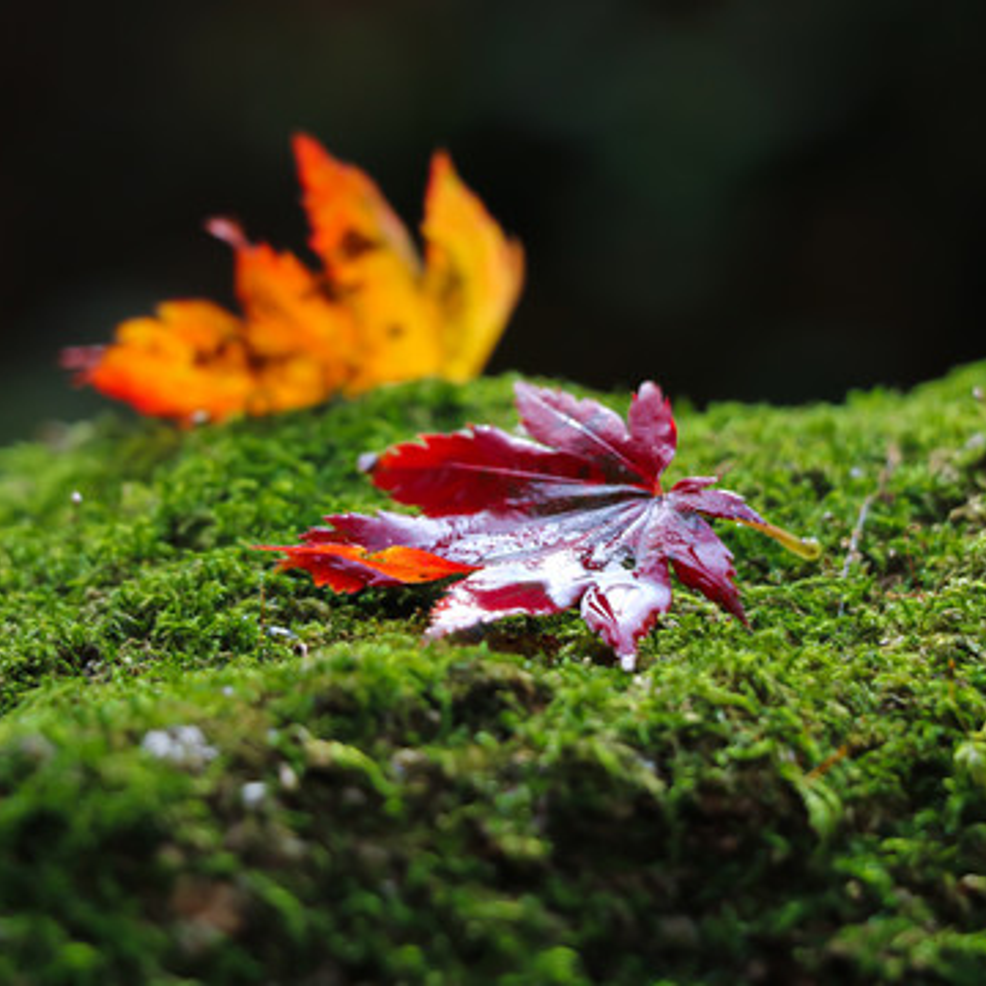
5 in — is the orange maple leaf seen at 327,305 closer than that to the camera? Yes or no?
No

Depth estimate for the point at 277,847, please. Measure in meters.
0.116 m

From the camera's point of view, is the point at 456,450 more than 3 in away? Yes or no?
Yes

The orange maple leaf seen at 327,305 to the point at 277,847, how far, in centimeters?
10.3 cm

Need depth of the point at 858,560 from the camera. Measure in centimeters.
16.3 cm

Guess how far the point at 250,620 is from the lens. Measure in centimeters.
15.3 cm

